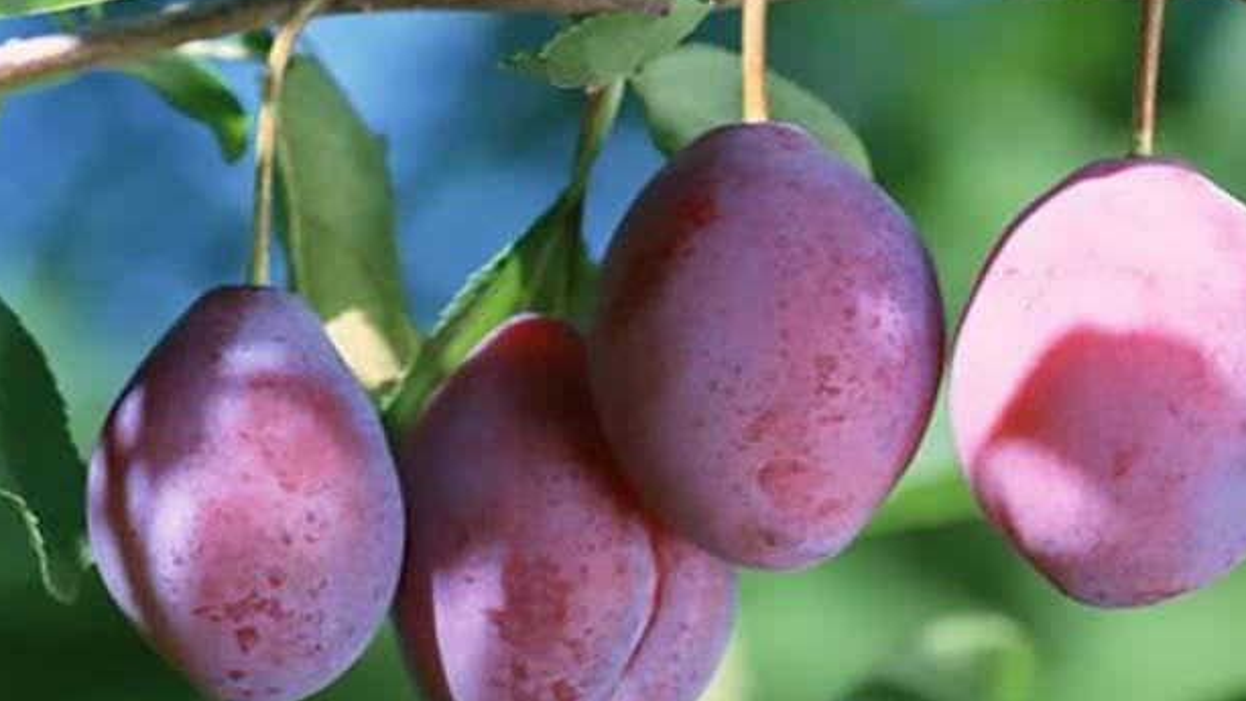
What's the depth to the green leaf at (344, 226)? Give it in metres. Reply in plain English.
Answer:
Looks like 0.427 meters.
